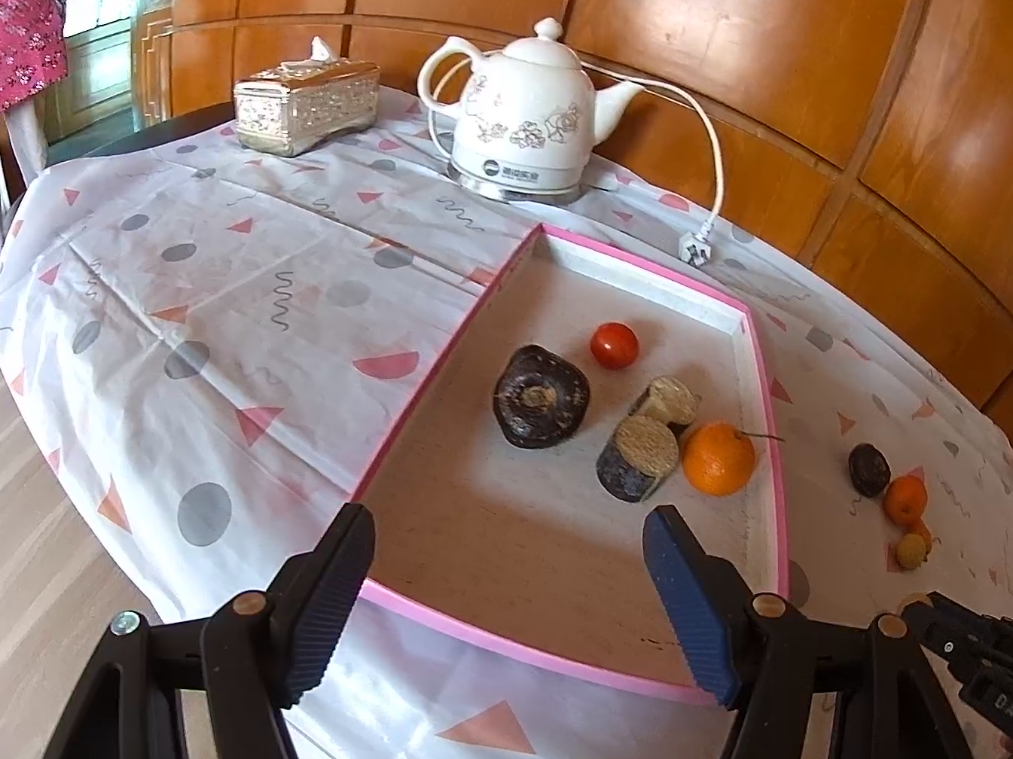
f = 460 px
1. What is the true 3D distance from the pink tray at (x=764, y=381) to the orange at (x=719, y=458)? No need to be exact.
9 cm.
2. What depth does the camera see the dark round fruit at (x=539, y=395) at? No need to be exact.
22 cm.
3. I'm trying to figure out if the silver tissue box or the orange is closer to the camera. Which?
The orange.
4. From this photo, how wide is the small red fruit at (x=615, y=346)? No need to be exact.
3 cm.
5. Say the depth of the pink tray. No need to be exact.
27 cm.
